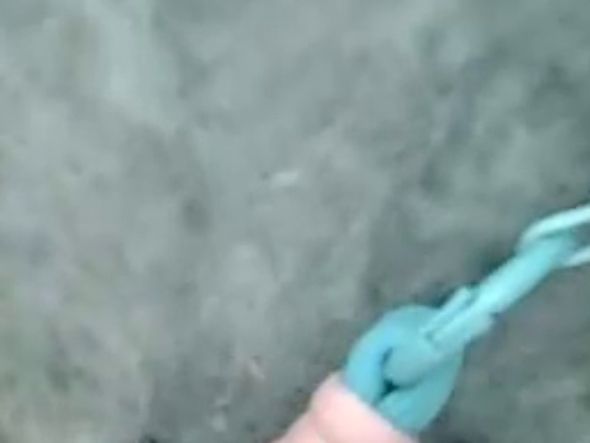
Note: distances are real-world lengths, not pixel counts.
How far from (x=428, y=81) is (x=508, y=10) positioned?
0.42 inches

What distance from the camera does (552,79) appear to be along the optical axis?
4.48 inches

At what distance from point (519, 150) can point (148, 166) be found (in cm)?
4.1

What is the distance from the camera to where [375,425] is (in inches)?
4.57

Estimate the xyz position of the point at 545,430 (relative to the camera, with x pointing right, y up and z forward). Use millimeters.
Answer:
(31, -26, 128)

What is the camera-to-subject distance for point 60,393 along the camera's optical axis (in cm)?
12.4

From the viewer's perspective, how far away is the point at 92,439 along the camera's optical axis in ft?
0.416

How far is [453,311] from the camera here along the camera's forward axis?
116 mm

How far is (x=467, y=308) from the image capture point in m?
0.115

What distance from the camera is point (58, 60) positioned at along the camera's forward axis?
11.1cm

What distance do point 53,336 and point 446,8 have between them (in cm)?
5.8

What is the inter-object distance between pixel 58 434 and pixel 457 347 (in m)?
0.050

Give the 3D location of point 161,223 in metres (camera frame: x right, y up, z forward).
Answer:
(-0.015, 0.000, 0.117)

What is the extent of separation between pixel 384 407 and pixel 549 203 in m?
0.029

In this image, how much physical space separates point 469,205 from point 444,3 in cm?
2.2

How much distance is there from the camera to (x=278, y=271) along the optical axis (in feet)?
0.394

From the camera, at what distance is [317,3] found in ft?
0.361

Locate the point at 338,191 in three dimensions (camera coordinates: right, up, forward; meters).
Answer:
(0.005, 0.003, 0.117)
